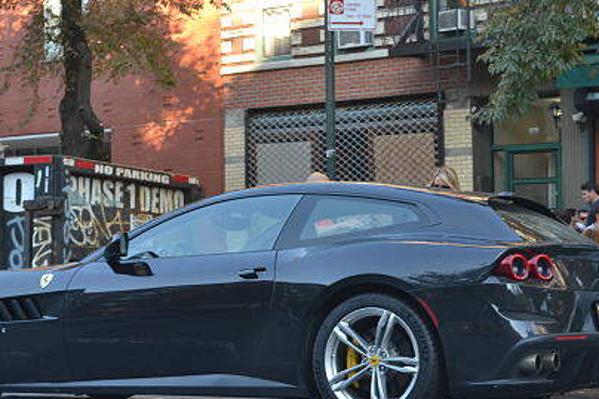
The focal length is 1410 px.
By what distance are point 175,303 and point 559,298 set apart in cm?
224

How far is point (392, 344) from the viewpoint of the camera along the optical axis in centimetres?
771

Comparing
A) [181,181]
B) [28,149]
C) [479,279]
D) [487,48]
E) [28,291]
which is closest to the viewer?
[479,279]

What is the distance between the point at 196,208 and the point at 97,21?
12203mm

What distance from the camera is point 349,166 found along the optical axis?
23.3 m

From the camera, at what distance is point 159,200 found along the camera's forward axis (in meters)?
13.7

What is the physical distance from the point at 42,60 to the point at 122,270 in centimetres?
1375

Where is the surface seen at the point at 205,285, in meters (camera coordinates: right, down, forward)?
(-0.55, 0.50, 8.27)

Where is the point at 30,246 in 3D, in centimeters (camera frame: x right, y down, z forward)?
(-233, 41, 1222)

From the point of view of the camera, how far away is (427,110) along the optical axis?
22.4 meters

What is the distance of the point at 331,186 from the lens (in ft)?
27.7

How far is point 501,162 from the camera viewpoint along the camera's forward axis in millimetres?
22237

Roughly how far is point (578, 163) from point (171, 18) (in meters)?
7.27

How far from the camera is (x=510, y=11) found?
14569mm

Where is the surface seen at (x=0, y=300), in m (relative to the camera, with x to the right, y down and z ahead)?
(-1.91, 0.64, 9.01)

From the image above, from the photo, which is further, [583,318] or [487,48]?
[487,48]

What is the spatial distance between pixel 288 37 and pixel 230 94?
57.2 inches

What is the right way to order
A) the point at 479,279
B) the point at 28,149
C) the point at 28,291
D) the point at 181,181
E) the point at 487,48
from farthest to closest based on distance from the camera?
the point at 28,149, the point at 487,48, the point at 181,181, the point at 28,291, the point at 479,279

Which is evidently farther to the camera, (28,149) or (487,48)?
(28,149)

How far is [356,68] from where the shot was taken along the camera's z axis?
22.9 m

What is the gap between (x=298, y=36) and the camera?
23474 mm

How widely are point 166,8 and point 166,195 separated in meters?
10.9

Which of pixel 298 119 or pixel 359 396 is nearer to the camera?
pixel 359 396
